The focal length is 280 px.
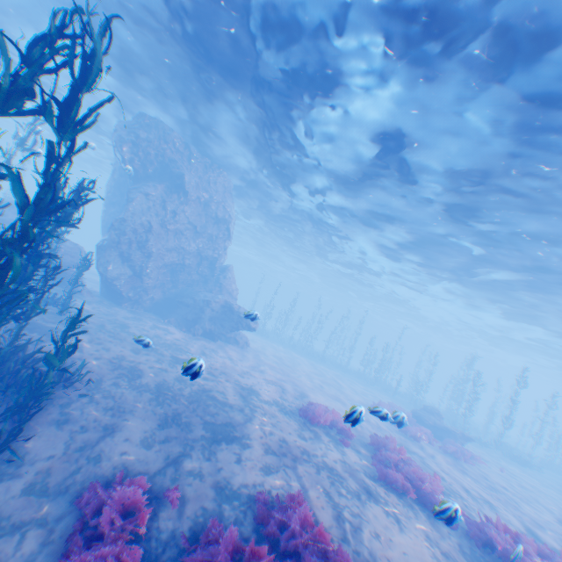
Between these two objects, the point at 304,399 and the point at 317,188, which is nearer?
the point at 304,399

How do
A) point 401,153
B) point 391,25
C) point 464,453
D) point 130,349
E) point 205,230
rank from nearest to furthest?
point 391,25 < point 130,349 < point 401,153 < point 464,453 < point 205,230

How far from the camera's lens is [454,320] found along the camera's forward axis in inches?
1617

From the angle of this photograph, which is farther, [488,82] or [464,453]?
[464,453]

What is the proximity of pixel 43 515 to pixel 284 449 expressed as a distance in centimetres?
585

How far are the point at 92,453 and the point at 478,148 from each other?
15800mm

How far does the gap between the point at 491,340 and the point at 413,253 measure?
31835mm

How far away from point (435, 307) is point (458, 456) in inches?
1010

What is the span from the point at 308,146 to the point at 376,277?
2468cm

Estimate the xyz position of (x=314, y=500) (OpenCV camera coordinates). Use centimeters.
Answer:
(82, 536, 685)

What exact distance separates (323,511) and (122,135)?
22.5 metres

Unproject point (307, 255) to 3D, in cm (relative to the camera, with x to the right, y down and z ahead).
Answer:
(387, -361, 4056)

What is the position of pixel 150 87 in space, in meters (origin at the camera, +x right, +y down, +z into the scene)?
(-7.54, -11.20, 16.25)

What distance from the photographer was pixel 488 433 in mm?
34875

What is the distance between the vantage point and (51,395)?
24.8 ft

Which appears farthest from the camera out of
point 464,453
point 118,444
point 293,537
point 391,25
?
point 464,453

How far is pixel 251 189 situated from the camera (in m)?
24.9

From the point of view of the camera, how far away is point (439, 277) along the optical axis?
26719 mm

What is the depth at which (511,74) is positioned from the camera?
8.11 metres

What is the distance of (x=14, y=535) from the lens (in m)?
4.62

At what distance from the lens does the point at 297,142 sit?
15523 millimetres

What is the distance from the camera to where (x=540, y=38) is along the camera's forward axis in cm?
709

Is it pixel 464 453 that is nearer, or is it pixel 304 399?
pixel 304 399
